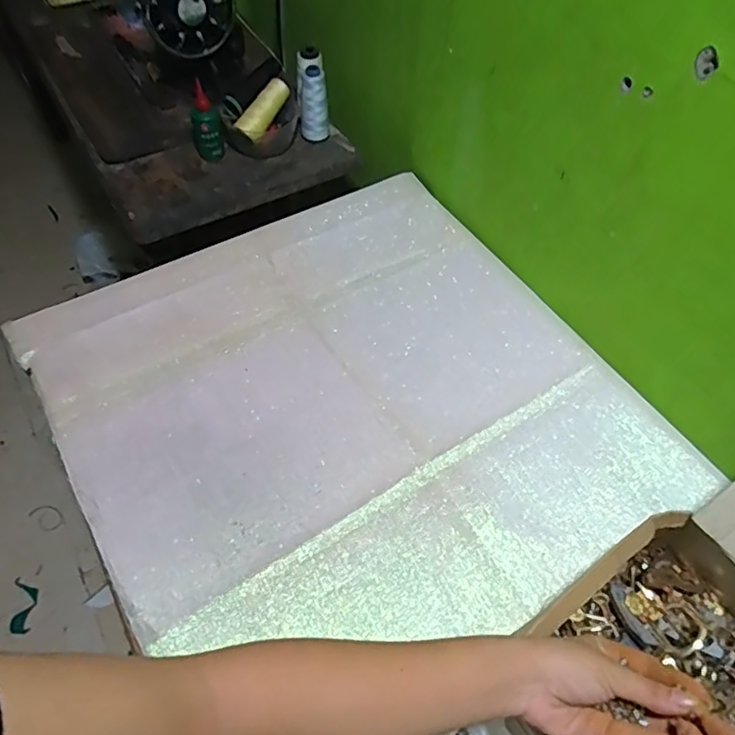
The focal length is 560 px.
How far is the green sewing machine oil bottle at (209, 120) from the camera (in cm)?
87.1
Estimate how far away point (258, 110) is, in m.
0.875
